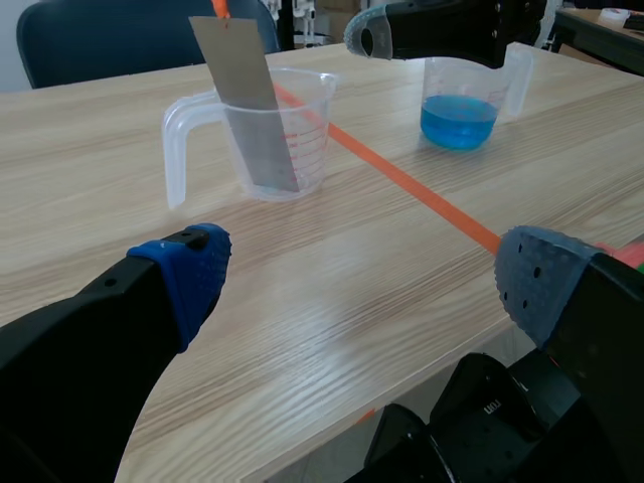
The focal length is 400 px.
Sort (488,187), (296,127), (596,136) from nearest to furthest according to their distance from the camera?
(296,127) < (488,187) < (596,136)

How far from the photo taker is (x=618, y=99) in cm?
55.1

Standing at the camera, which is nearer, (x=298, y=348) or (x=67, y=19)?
(x=298, y=348)

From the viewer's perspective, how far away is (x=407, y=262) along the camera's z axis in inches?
11.20

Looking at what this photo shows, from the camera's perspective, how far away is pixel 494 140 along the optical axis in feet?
1.439

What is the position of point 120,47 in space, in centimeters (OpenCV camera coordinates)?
(-35.2, -34.5, 67.2)

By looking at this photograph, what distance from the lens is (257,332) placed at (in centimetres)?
23.5

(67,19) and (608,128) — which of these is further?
(67,19)

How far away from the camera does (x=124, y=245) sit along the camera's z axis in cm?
29.2

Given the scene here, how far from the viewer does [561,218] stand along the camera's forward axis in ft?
1.080

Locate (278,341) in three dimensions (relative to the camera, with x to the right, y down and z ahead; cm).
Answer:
(-2.7, 5.4, 23.0)

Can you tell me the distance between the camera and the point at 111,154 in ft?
1.298

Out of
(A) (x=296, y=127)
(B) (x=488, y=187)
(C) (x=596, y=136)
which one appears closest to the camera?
(A) (x=296, y=127)

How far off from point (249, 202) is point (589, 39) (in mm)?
1167

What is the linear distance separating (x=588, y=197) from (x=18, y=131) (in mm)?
588

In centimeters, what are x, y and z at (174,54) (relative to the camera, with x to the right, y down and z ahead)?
(-27.7, -35.6, 72.0)

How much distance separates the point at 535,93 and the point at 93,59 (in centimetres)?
69.9

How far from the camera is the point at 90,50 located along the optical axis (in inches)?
25.47

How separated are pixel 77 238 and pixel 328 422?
0.233 meters

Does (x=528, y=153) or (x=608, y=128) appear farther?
(x=608, y=128)

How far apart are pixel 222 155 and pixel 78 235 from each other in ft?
0.512

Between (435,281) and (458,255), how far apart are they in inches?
1.40

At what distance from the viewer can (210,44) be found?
243 mm
